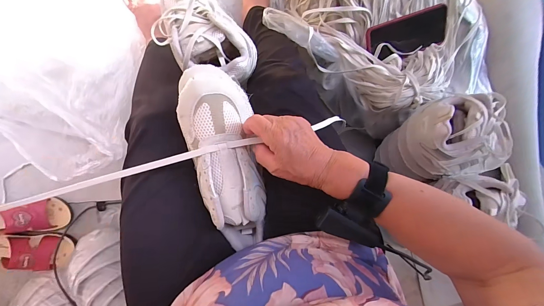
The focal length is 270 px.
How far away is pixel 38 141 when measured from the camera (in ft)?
2.13

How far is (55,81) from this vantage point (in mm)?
575

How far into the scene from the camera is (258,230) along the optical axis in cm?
39.8

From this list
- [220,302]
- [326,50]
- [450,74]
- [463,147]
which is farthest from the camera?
[450,74]

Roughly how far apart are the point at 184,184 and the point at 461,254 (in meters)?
0.32

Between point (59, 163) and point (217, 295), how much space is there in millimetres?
577

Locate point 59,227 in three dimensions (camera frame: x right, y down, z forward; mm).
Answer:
(-538, 189, 678)

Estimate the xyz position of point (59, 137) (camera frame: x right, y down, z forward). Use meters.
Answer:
(-0.527, -0.038, 0.666)

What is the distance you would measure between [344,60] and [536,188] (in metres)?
0.67

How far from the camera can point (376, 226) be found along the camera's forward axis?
1.011 ft

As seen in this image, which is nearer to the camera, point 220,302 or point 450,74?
point 220,302

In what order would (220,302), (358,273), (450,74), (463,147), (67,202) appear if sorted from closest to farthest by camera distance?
(220,302), (358,273), (463,147), (450,74), (67,202)

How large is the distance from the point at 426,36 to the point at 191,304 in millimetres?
653

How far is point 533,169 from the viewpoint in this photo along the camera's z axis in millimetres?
721

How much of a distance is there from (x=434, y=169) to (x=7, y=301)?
1.04m

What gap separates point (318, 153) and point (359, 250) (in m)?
0.14

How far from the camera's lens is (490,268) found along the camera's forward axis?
0.778 ft

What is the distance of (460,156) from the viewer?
0.45 m

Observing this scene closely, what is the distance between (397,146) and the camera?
0.56 metres

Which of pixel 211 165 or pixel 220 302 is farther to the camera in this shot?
pixel 211 165

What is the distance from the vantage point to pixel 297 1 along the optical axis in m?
0.67

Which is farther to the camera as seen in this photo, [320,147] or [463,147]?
[463,147]

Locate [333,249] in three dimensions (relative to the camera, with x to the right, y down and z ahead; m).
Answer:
(0.077, 0.120, 0.332)
